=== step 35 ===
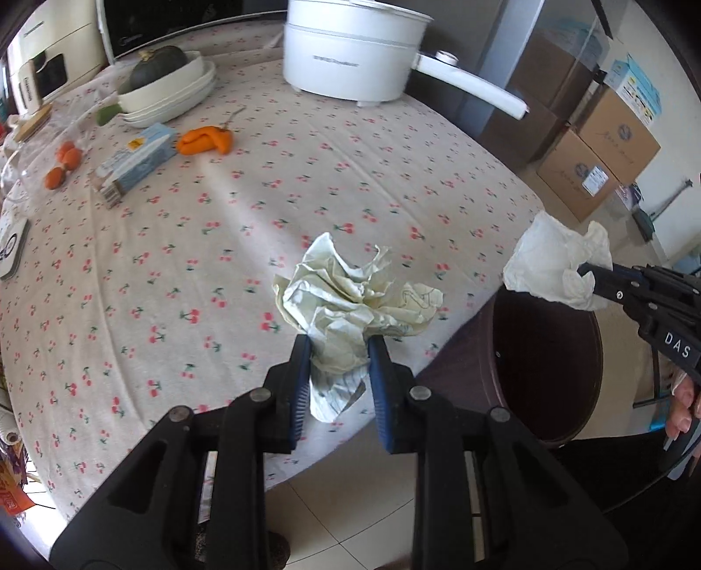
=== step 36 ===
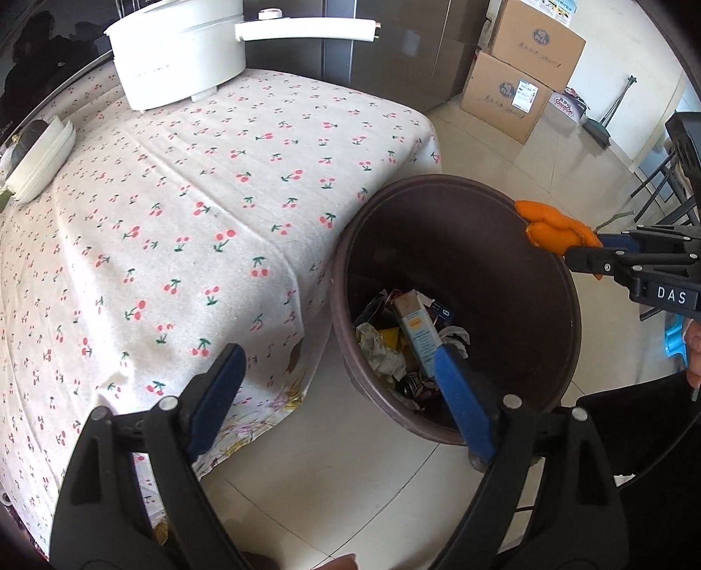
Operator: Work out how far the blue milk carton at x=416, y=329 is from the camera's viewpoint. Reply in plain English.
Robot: The photo places the blue milk carton at x=416, y=329 at a depth of 36.1 cm.
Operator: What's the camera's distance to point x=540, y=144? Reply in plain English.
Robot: Point x=540, y=144 appears at a camera distance of 86.9 cm.
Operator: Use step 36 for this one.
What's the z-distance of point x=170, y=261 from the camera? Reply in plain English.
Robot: From the lens, point x=170, y=261 is about 15.4 cm away.
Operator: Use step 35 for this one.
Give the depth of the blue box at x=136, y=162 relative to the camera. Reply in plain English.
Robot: The blue box at x=136, y=162 is at a depth of 21.7 cm.
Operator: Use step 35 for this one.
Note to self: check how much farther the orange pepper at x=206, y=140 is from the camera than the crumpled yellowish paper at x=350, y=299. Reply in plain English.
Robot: The camera's distance to the orange pepper at x=206, y=140 is greater than its distance to the crumpled yellowish paper at x=350, y=299 by 12.3 cm.
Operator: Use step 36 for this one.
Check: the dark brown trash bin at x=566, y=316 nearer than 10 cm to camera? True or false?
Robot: False.
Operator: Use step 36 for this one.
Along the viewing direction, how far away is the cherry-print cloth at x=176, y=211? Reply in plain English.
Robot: Relative to the camera, the cherry-print cloth at x=176, y=211 sits at a depth of 17.7 cm.
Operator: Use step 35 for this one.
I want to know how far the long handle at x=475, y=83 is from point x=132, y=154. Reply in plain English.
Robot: The 3D distance between the long handle at x=475, y=83 and point x=132, y=154 comes to 48.6 cm.
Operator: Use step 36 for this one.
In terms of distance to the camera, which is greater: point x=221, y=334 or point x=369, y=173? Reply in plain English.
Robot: Of point x=221, y=334 and point x=369, y=173, the one farther from the camera is point x=369, y=173.
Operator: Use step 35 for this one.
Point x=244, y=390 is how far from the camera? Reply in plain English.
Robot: From where the picture was taken, point x=244, y=390 is about 16.8 cm away.
